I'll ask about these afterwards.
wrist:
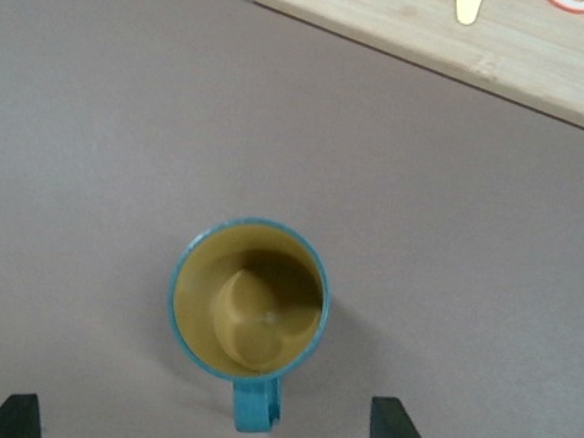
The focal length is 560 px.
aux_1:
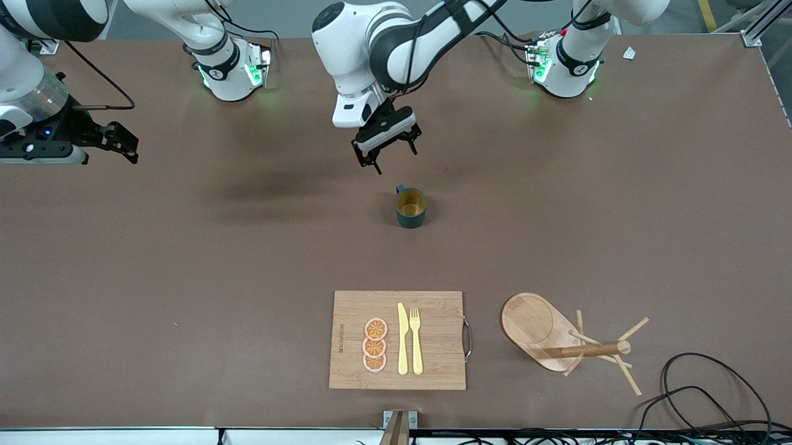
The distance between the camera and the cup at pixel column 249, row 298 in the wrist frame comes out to 377 millimetres.
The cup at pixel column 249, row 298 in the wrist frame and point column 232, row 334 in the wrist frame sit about 27 millimetres from each other.
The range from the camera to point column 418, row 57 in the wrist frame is 411 millimetres.
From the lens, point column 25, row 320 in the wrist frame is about 384 millimetres away.
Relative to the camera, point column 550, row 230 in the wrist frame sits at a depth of 379 millimetres.
